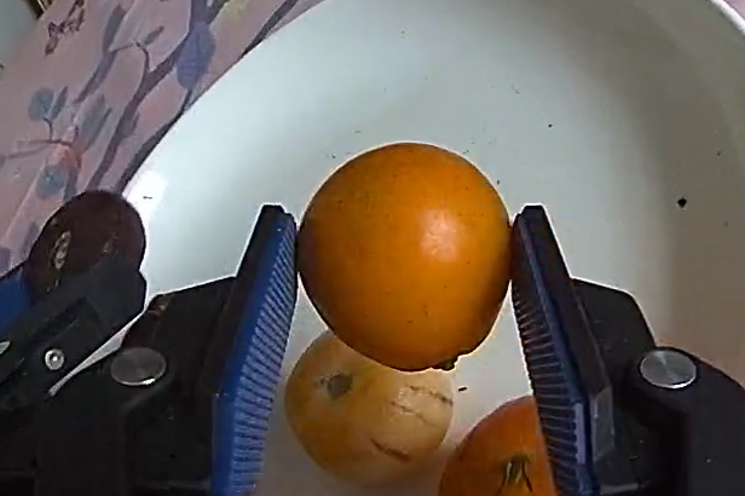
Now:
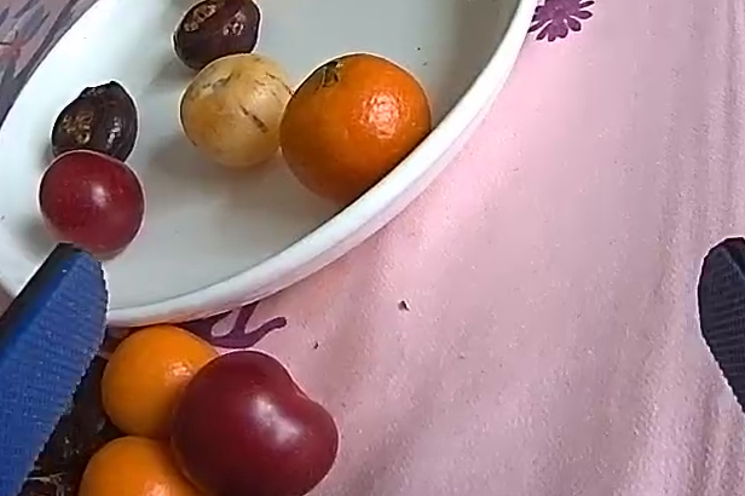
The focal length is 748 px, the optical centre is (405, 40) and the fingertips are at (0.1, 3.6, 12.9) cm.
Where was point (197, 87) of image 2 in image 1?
[309, 380]
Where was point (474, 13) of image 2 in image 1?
[698, 235]
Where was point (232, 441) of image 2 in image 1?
out of view
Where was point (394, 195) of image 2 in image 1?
out of view
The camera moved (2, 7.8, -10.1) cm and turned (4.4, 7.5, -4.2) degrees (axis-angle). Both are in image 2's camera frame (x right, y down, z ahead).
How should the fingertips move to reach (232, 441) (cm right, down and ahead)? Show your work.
In image 1: out of view, so can't triangulate
Depth by eye ≈ 15.4 cm
Right of the camera ≈ -4.1 cm
Down from the camera ≈ 9.4 cm
Offset = (right, down, depth) − fingertips = (-4.1, 9.4, 15.4) − (0.1, 3.6, 12.9) = (-4.2, 5.8, 2.5) cm
If I closed now, would that point be between the fingertips? no
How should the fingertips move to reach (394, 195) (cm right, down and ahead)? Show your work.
In image 1: out of view, so can't triangulate
Depth by eye ≈ 18.9 cm
Right of the camera = (x − centre x) × depth / focal length = (394 − 405) × 18.9 / 748 = -0.3 cm
Down from the camera = (y − centre y) × depth / focal length = (195 − 40) × 18.9 / 748 = 3.9 cm
Offset = (right, down, depth) − fingertips = (-0.3, 3.9, 18.9) − (0.1, 3.6, 12.9) = (-0.4, 0.3, 6.0) cm
If I closed now, would that point be between the fingertips? no
